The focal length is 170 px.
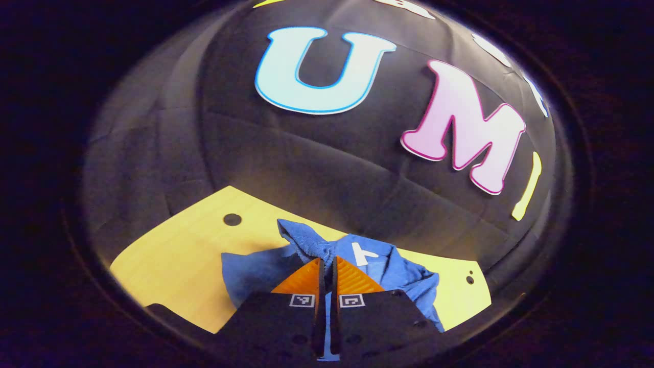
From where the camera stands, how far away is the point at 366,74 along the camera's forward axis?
0.880 ft

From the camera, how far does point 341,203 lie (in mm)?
455

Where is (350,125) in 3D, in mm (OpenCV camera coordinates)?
(55, -159, 343)

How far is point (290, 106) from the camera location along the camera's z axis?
0.341 m

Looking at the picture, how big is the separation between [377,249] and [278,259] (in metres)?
0.293

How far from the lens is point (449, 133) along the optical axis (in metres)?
0.281

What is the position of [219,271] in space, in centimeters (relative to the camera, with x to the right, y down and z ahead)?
(-21.9, 19.6, 24.0)

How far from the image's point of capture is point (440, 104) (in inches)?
10.02

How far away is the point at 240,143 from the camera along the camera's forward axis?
0.433m

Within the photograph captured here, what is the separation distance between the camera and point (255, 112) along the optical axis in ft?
1.215

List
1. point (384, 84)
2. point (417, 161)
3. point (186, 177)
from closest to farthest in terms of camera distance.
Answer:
point (384, 84), point (417, 161), point (186, 177)

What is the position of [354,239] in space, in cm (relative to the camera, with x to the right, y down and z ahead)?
(8.5, 17.8, 46.0)

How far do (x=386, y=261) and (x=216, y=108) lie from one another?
760mm

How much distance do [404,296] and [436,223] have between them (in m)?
0.455

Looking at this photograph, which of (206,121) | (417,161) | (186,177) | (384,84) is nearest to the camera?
(384,84)

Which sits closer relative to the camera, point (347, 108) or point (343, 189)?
point (347, 108)

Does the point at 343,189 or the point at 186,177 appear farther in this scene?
the point at 186,177

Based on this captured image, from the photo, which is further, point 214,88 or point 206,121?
point 206,121

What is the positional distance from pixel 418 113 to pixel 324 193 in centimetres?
33.8

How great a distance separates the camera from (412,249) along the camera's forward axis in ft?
1.556

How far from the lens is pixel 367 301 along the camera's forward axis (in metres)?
0.063

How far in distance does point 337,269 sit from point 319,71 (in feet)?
1.355

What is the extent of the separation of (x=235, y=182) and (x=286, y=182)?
214 millimetres
